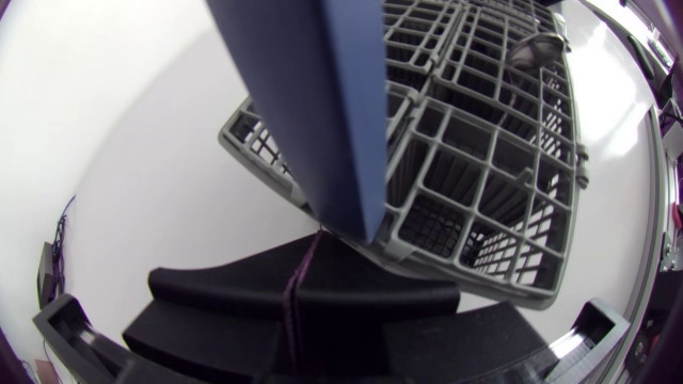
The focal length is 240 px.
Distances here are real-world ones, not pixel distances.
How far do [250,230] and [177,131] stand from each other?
219 millimetres

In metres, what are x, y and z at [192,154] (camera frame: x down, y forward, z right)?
(-0.026, 0.277, -0.180)

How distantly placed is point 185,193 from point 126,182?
179 mm

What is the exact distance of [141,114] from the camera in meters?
0.38

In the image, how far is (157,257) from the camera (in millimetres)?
223

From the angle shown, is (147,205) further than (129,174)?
No

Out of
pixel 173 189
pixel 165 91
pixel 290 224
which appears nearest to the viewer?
pixel 290 224

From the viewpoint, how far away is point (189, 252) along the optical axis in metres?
0.22

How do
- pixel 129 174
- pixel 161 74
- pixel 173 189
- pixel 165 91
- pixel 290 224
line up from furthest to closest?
pixel 161 74
pixel 165 91
pixel 129 174
pixel 173 189
pixel 290 224

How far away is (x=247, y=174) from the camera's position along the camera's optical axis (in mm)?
240

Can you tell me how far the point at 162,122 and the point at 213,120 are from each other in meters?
0.14

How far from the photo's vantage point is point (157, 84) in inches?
16.56

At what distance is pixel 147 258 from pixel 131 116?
36.7cm

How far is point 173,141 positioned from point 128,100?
310 mm

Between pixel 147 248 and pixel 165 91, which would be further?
pixel 165 91

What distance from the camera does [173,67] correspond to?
0.43m

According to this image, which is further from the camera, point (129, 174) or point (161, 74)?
point (161, 74)

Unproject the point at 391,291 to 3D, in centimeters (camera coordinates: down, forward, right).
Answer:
(2.4, 4.4, 1.2)

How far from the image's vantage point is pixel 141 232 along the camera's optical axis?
0.808ft

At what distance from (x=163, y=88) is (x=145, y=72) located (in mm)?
105

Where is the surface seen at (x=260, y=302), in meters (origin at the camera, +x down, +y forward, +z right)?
(0.024, 0.039, -0.013)

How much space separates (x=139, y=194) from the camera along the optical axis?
27.8cm

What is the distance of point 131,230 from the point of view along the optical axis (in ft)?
0.83
